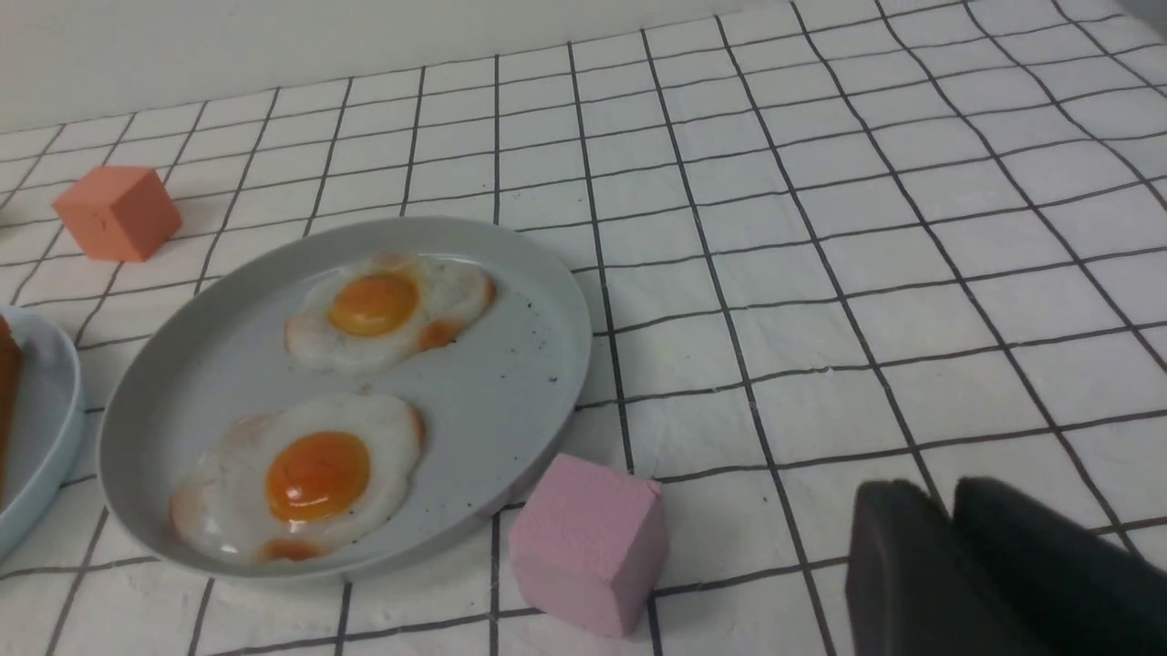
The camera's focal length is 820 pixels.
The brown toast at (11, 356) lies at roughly 36.0 centimeters from the camera.
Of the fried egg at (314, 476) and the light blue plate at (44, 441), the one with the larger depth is the light blue plate.
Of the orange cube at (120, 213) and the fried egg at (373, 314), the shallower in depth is the fried egg.
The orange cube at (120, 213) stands 3.5 centimeters high.
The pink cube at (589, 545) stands 3.6 centimeters high.
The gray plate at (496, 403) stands 1.8 centimeters high.
